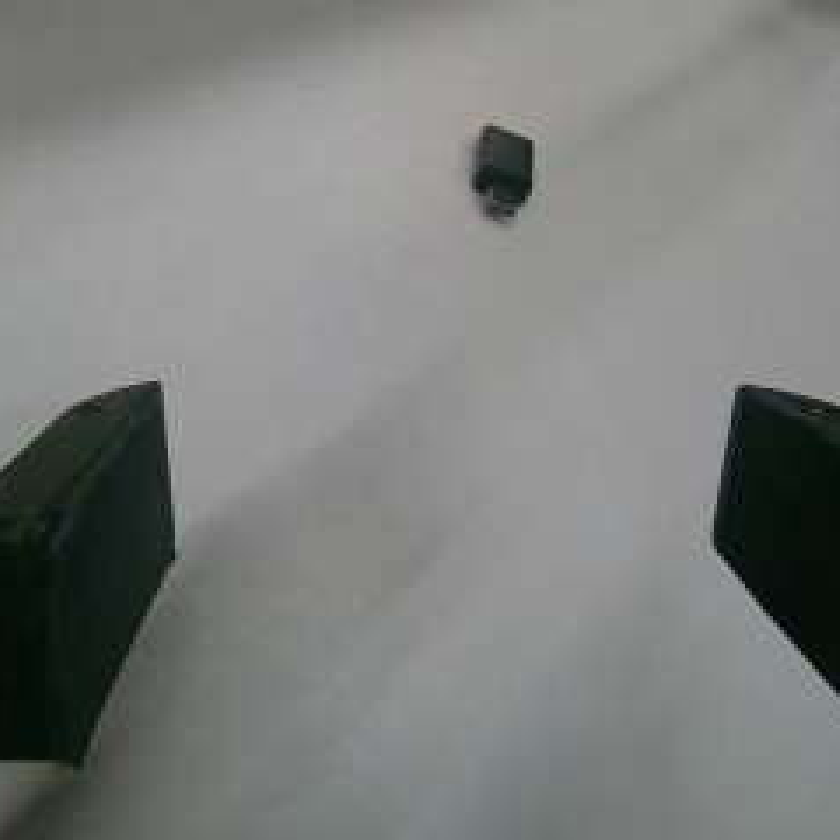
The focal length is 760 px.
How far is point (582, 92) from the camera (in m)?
0.23
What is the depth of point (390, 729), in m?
0.12
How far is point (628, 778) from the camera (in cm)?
13.1
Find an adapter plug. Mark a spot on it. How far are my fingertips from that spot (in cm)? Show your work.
Where the fingertips would meet: at (435, 433), depth ≈ 11.2 cm
Adapter plug: at (505, 169), depth ≈ 18.9 cm
Ahead = object depth − fingertip depth = 18.9 − 11.2 = 7.7 cm
Right of the fingertips ≈ 2.4 cm
Down from the fingertips ≈ -6.4 cm
Straight-line distance = √(ahead² + right² + down²) = √(7.7² + 2.4² + (-6.4)²) = 10.3 cm
